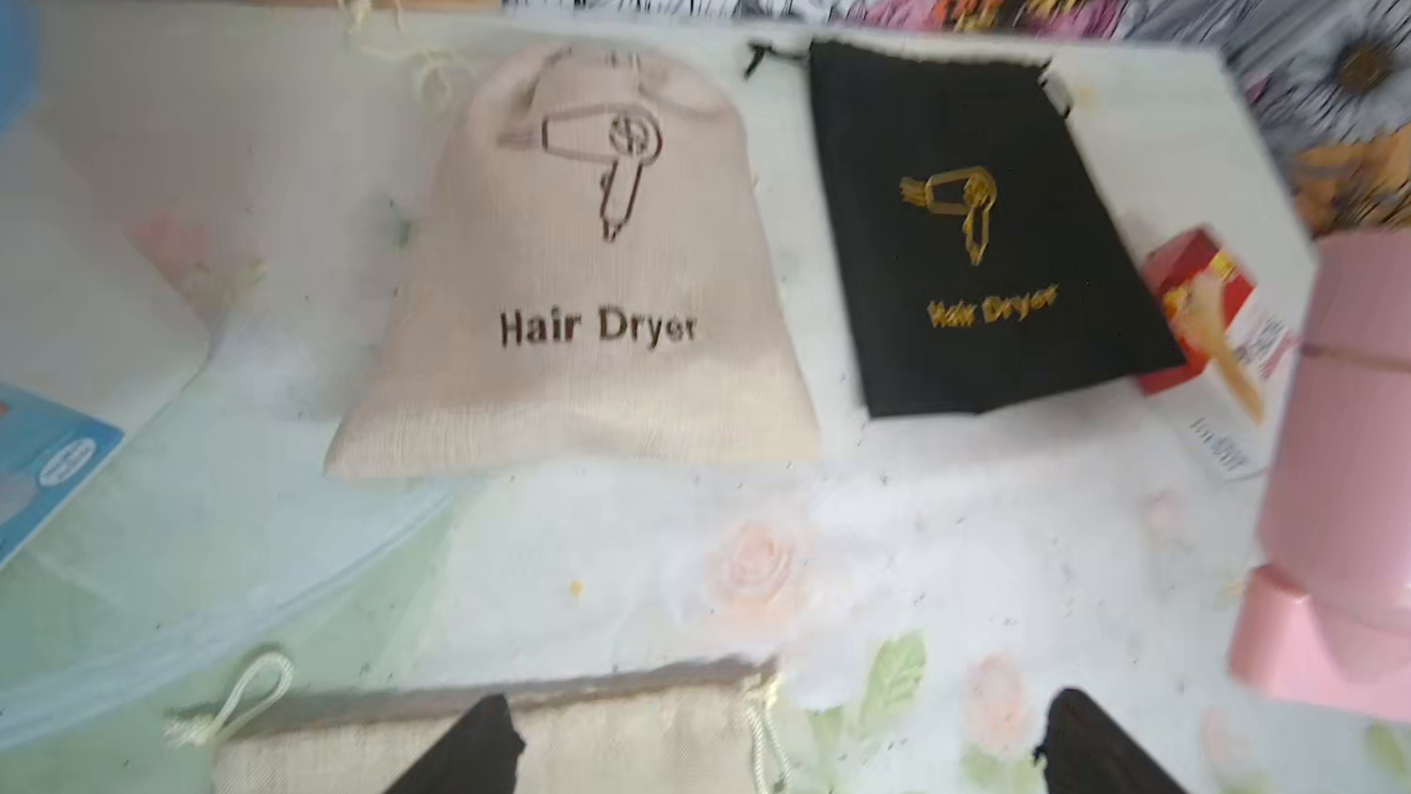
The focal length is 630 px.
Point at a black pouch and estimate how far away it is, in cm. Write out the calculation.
Pixel: (999, 301)
Edge pixels: (959, 61), (1028, 398)
Span in the image = √((1028 − 959)² + (398 − 61)²) = 344 px
Physical span ≈ 24.0 cm
Depth = focal length × physical span ÷ span in the image = 630 × 24.0 ÷ 344 = 44.0 cm
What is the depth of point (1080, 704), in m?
0.088
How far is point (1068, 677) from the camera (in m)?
0.362
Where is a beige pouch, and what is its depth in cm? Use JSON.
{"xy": [588, 320], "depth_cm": 25.7}
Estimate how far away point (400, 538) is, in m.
0.276
